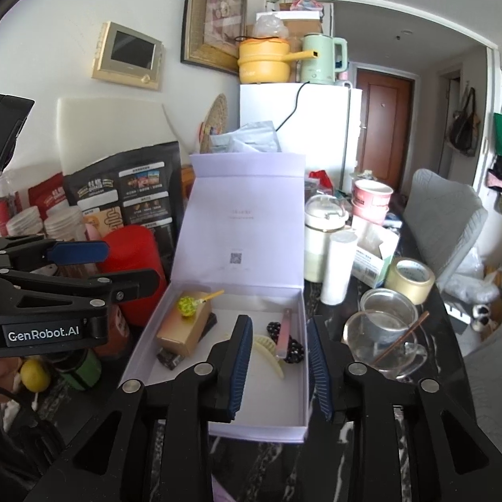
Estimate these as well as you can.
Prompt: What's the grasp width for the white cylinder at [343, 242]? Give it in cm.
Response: 5 cm

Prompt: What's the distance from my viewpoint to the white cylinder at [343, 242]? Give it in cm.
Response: 37 cm

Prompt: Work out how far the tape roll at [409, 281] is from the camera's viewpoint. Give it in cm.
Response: 42 cm

